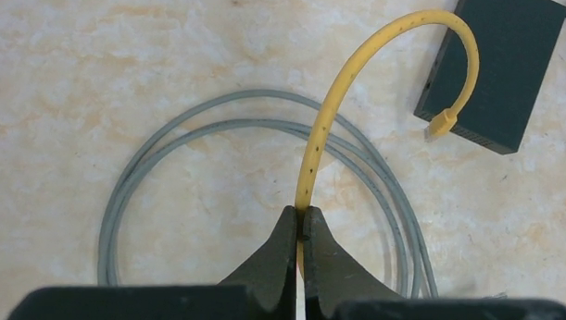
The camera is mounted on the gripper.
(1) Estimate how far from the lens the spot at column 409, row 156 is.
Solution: 15.2 in
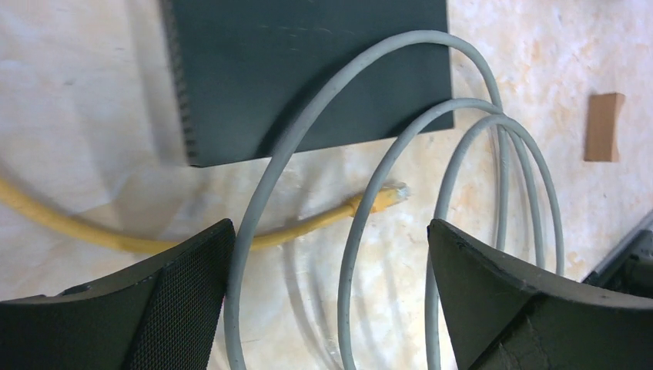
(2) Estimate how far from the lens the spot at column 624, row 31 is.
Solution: 16.4 in
